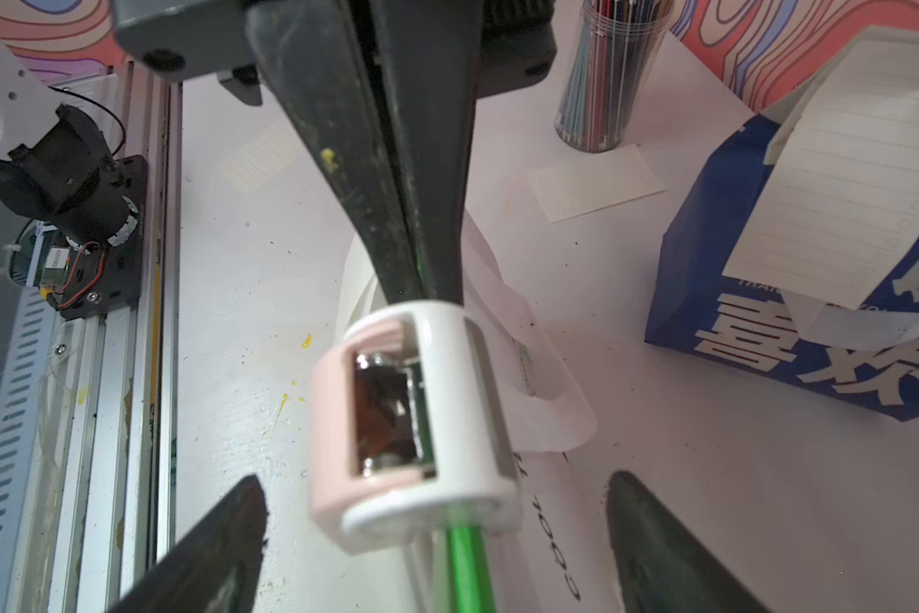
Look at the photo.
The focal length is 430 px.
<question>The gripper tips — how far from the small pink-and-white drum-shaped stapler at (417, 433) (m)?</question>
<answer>My estimate: 0.026 m.</answer>
